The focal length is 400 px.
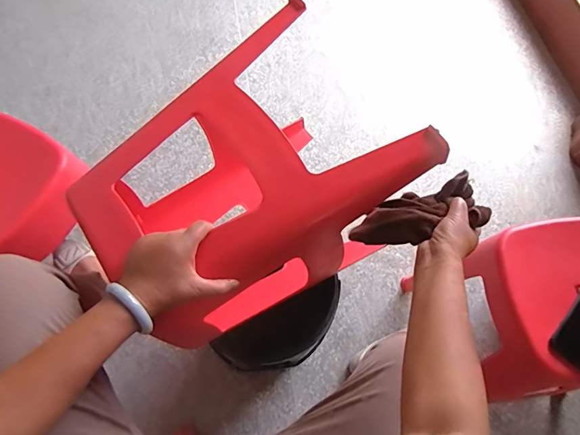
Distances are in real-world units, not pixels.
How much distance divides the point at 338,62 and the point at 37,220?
1231mm

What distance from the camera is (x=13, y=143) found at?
2.563 feet

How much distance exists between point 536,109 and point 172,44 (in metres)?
1.40

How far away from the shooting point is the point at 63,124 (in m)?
1.44

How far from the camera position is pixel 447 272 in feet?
1.59

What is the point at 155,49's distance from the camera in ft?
5.12

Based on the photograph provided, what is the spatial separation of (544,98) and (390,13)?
0.71 meters

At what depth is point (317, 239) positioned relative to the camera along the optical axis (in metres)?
0.58

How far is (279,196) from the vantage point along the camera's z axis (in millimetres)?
554

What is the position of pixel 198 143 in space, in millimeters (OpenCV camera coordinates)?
(-309, -253, 1402)

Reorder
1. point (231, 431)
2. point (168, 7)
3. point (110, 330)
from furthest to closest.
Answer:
point (168, 7)
point (231, 431)
point (110, 330)

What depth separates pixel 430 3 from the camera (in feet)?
5.64

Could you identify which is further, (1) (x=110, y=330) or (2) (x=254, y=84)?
(2) (x=254, y=84)

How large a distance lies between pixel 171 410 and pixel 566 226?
98.6cm

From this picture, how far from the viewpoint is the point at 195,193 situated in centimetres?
83.2

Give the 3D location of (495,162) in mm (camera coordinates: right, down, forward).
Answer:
(720, -194, 1384)

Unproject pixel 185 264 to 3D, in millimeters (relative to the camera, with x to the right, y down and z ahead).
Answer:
(-127, 58, 505)

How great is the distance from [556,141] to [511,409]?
94.1cm

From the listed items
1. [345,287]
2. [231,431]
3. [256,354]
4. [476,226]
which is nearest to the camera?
[476,226]

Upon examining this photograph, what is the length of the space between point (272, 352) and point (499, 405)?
669mm

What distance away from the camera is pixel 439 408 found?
0.36m

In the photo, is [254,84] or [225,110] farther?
[254,84]

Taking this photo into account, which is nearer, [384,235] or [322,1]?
[384,235]
